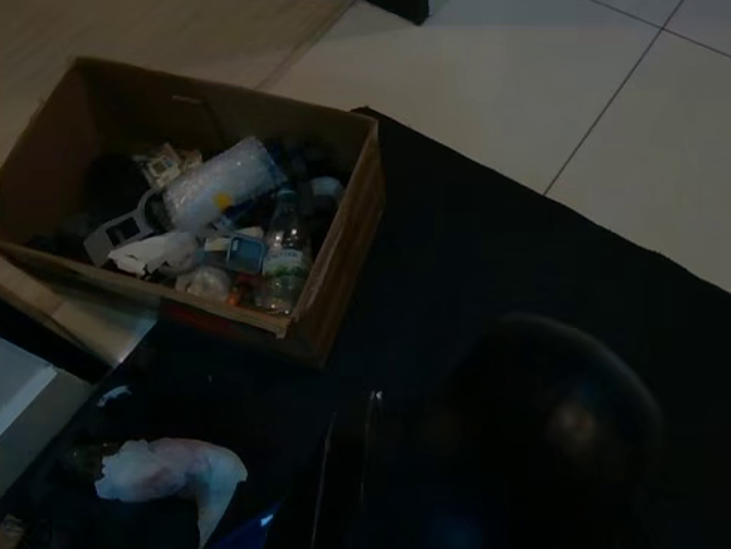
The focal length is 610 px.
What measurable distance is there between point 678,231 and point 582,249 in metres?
0.117

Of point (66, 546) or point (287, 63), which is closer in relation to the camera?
point (66, 546)

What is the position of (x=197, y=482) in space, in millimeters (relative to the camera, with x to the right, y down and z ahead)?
(-174, 216, 619)

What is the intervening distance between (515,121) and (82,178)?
1.893 feet

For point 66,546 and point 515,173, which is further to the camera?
point 515,173

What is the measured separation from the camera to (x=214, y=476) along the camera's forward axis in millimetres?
615

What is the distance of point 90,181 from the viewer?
797mm

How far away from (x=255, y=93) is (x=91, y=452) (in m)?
0.426

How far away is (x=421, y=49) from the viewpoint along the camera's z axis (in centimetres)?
89.8

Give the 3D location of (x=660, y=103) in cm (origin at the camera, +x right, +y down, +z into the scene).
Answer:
(39.7, -23.0, 80.4)

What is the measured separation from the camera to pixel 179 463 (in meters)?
0.594

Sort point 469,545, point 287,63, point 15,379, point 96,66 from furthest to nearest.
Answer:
point 287,63 → point 96,66 → point 15,379 → point 469,545

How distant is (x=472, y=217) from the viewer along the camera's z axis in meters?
0.756

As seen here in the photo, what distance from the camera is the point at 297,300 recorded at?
634mm

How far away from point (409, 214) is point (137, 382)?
1.269 feet

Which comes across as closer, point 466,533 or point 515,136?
point 466,533

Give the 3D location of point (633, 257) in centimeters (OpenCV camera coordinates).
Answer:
(31.8, -2.0, 70.5)

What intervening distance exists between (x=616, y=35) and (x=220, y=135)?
57.7 centimetres

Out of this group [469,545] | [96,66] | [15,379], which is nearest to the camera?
[469,545]

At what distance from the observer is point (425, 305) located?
2.324 ft

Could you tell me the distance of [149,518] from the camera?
619 millimetres

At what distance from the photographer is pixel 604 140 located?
0.789 meters

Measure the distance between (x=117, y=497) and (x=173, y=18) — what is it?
74.8 cm
